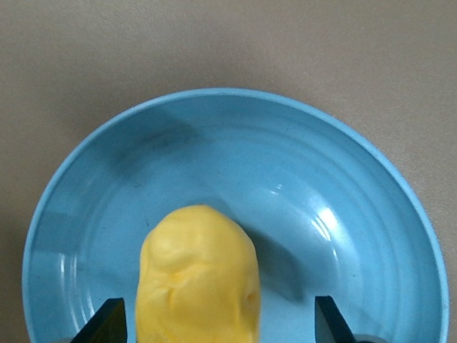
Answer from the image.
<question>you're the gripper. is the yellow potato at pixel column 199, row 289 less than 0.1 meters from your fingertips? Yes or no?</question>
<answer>Yes.</answer>
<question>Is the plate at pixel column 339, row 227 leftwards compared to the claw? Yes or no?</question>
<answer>No.</answer>
